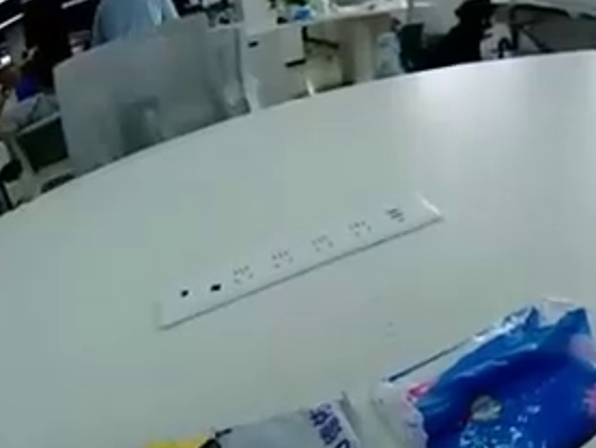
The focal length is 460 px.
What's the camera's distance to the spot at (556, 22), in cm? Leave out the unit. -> 201.4
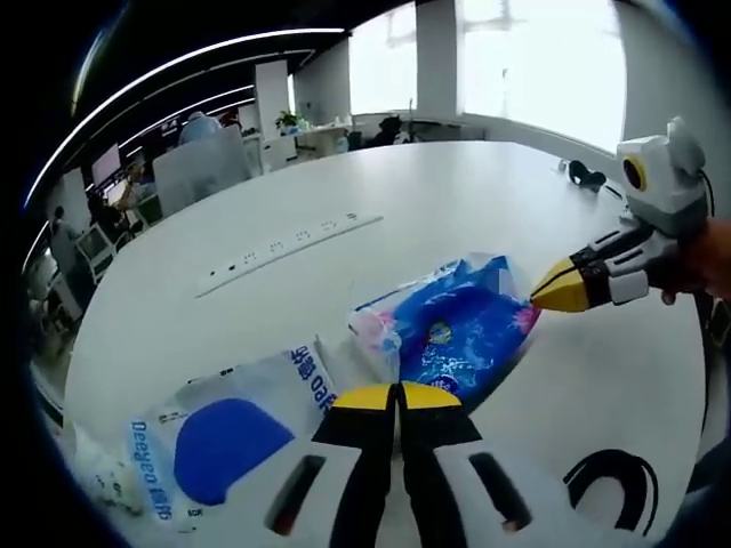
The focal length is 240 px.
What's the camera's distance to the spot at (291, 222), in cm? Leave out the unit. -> 37.5
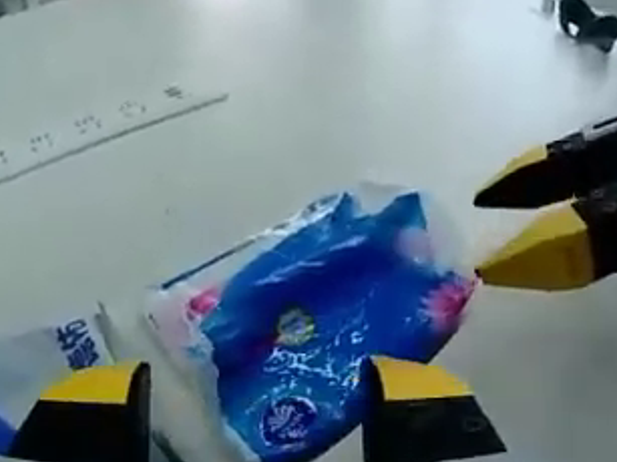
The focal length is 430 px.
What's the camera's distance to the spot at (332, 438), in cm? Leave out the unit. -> 15.8
